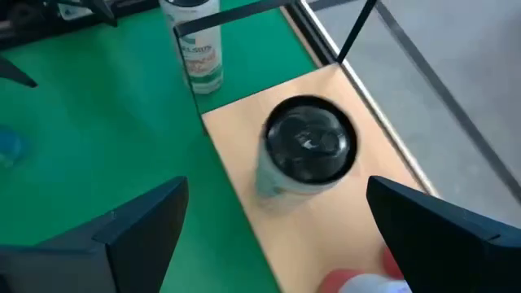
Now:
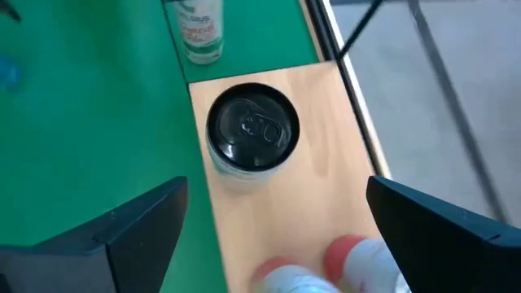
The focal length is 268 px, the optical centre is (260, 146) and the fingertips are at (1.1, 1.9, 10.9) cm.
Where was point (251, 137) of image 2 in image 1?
[311, 149]
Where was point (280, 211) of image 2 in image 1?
[325, 223]
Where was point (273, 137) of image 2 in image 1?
[333, 145]
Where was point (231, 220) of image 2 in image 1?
[279, 246]
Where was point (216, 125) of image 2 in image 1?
[272, 145]
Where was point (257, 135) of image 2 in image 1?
[318, 146]
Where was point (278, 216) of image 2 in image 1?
[327, 230]
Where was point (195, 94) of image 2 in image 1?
[211, 124]
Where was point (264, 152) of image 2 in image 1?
[328, 163]
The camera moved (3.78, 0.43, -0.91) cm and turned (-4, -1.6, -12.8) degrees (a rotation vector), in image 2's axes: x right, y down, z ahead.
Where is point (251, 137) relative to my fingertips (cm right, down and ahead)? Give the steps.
Match in image 1: (311, 149)
Lens distortion: small
Without the rotation = (311, 149) rotated by (4, 1.6, 12.8) degrees = (319, 143)
Shift in x = 319 − 251 = 68 px
Pixels from centre = 319 − 260 = 59 px
Depth = (focal length × move right − pixels from centre × move ahead) ÷ shift = (268 × 3.78 − 59 × (-0.91)) ÷ 68 = (1013.04 − (-53.69)) ÷ 68 = 1066.73 ÷ 68 = 15.7 cm
Right of the camera = (x − centre x) × depth ÷ focal length = (251 − 260) × 15.7 ÷ 268 = -0.5 cm
Down from the camera = (y − centre y) × depth ÷ focal length = (137 − 146) × 15.7 ÷ 268 = -0.5 cm
From the fingertips = (right, down, depth) − fingertips = (-0.5, -0.5, 15.7) − (1.1, 1.9, 10.9) = (-1.6, -2.4, 4.8) cm
Between the fingers? no
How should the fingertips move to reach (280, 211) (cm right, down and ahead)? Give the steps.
Match in image 1: (325, 223)
Lens distortion: small
Without the rotation = (325, 223) rotated by (4, 1.6, 12.8) degrees = (315, 217)
Shift in x = 315 − 280 = 35 px
Pixels from centre = 315 − 260 = 55 px
Depth = (focal length × move right − pixels from centre × move ahead) ÷ shift = (268 × 3.78 − 55 × (-0.91)) ÷ 35 = (1013.04 − (-50.05)) ÷ 35 = 1063.09 ÷ 35 = 30.4 cm
Right of the camera = (x − centre x) × depth ÷ focal length = (280 − 260) × 30.4 ÷ 268 = 2.3 cm
Down from the camera = (y − centre y) × depth ÷ focal length = (211 − 146) × 30.4 ÷ 268 = 7.4 cm
From the fingertips = (right, down, depth) − fingertips = (2.3, 7.4, 30.4) − (1.1, 1.9, 10.9) = (1.2, 5.5, 19.5) cm
Between the fingers? no
